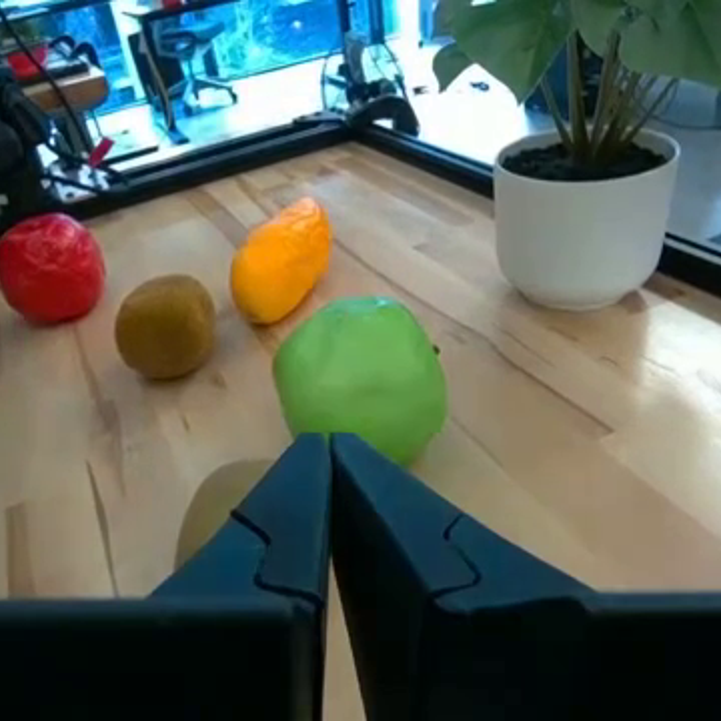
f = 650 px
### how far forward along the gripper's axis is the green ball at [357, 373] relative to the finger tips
149 mm.

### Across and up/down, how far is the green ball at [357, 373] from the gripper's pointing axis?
Right: 22 mm, down: 43 mm.

